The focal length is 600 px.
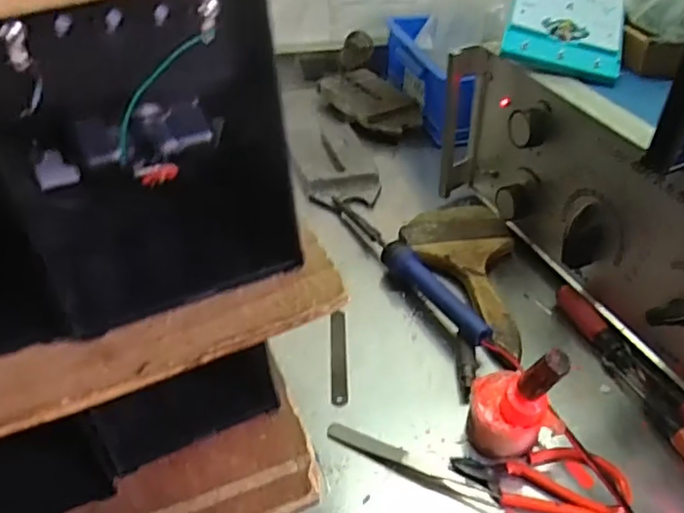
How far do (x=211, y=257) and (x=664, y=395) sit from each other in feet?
1.055

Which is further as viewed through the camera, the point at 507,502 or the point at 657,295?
the point at 657,295

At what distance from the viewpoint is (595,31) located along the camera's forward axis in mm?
481

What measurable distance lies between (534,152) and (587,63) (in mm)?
81

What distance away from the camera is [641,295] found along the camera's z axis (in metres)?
0.411

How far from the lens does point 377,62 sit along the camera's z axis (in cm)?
83.4

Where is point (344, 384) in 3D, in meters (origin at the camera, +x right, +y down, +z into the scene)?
(0.004, 0.091, 0.425)

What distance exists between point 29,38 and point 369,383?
0.289 meters

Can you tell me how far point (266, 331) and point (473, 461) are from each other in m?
0.182

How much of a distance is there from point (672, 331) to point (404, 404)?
0.199 metres

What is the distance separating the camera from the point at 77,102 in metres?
0.238

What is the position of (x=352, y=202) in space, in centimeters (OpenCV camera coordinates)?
(1.4, -5.3, 60.1)

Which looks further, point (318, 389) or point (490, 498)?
point (318, 389)

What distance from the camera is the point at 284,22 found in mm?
806

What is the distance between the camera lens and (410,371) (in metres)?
0.429

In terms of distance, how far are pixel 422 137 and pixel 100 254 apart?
474mm

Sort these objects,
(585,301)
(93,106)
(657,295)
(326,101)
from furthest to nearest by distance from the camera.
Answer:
(326,101) → (585,301) → (657,295) → (93,106)

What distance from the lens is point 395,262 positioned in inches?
19.61

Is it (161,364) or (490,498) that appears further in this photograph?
(490,498)

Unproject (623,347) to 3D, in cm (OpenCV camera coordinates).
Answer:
(21.9, 7.1, 43.2)

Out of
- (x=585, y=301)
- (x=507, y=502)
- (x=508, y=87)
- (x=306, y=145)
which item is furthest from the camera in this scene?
(x=306, y=145)

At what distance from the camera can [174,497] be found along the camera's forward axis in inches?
14.00

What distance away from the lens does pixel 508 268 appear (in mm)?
545
